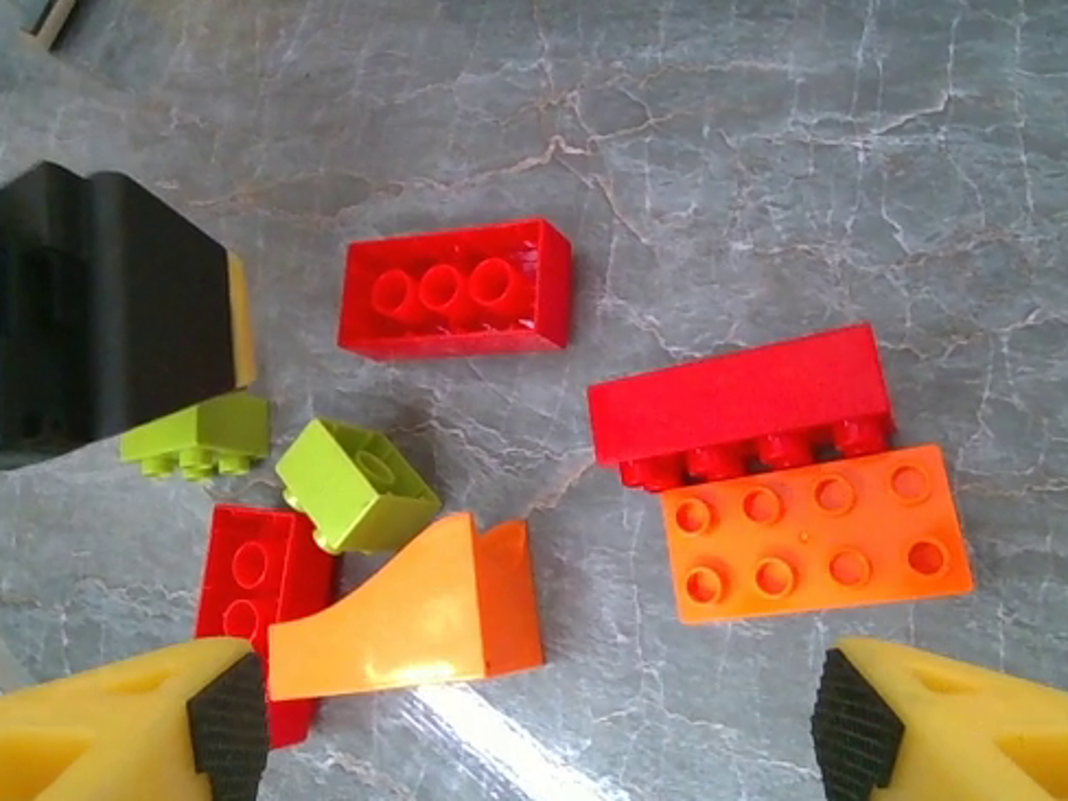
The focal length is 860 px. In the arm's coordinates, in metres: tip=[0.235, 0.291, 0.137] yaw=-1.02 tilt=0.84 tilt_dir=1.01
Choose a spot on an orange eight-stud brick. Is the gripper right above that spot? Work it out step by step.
Orange eight-stud brick: at (817, 535)
Spot straight below the gripper: (775, 635)
Error right in the image ≈ 0.012 m
Error up in the image ≈ 0.022 m
Image right, in the arm's axes = (cos(yaw), sin(yaw)) = (cos(-1.02), sin(-1.02)) = (0.523, -0.852)
Image up, in the arm's axes = (-sin(yaw), cos(yaw)) = (0.852, 0.523)
Move = error right × image right + error up × image up = 0.012 × (0.523, -0.852) + 0.022 × (0.852, 0.523) = (0.025, 0.001) m
New position = tip + move = (0.235, 0.291) + (0.025, 0.001) = (0.260, 0.292) m
Distance to move = √(0.025² + 0.001²) = 0.025 m
Lined up (within 0.02 m)? 0.025 ≥ 0.02, so no
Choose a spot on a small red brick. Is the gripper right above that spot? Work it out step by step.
Small red brick: at (254, 570)
Spot straight below the gripper: (775, 635)
Error right in the image ≈ -0.142 m
Error up in the image ≈ 0.017 m
Image right, in the arm's axes = (cos(yaw), sin(yaw)) = (cos(-1.02), sin(-1.02)) = (0.523, -0.852)
Image up, in the arm's axes = (-sin(yaw), cos(yaw)) = (0.852, 0.523)
Move = error right × image right + error up × image up = -0.142 × (0.523, -0.852) + 0.017 × (0.852, 0.523) = (-0.060, 0.130) m
New position = tip + move = (0.235, 0.291) + (-0.060, 0.130) = (0.175, 0.421) m
Distance to move = √((-0.060)² + 0.130²) = 0.143 m
Lined up (within 0.02 m)? 0.143 ≥ 0.02, so no
